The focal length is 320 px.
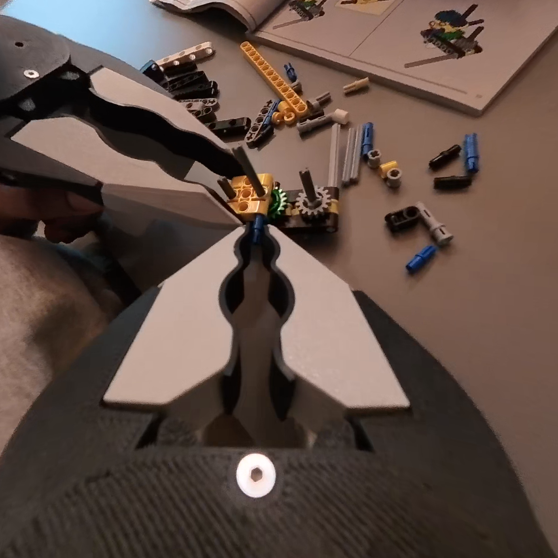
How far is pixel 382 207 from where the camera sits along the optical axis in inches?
6.75

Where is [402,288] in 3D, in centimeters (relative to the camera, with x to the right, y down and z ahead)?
(5.7, 0.3, 15.5)

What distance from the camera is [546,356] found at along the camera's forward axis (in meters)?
0.133

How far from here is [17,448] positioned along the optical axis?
0.056 meters

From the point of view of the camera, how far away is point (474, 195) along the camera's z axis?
0.529ft

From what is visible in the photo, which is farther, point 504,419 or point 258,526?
point 504,419

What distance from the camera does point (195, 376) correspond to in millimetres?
70

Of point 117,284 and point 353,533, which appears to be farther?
point 117,284

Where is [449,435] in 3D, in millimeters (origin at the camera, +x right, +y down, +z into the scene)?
(31, 28, 64)

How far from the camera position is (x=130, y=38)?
1.018ft

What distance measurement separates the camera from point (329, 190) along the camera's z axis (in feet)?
0.543

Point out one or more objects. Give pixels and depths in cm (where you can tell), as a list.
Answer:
- short blue pin (257, 225)
- green gear (278, 202): 15.9 cm

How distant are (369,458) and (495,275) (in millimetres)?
125

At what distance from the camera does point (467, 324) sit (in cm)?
14.3

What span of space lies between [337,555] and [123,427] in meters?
0.041

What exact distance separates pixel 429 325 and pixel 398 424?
0.093 metres

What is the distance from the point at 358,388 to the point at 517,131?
0.174 m

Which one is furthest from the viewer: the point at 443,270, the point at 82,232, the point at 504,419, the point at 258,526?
the point at 82,232
